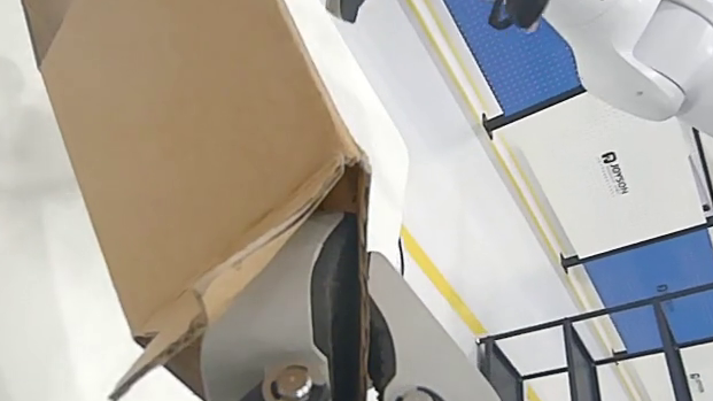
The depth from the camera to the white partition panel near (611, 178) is 362.8 centimetres.
